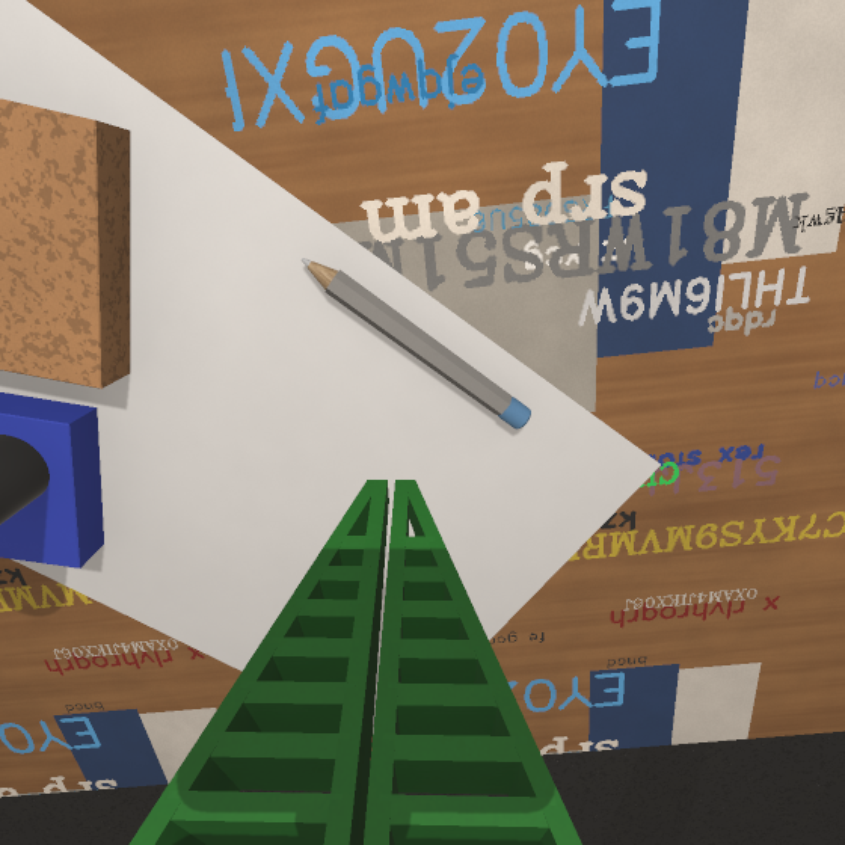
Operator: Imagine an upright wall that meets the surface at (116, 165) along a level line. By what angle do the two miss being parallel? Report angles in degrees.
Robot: ~0 deg.
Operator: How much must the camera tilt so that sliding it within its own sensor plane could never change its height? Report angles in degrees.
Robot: ~22 deg.
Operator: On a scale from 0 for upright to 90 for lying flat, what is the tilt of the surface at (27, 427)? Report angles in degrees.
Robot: ~89 deg.
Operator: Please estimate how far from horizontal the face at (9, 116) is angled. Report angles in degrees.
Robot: ~0 deg.
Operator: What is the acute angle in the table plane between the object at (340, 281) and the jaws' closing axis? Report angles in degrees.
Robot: ~37 deg.
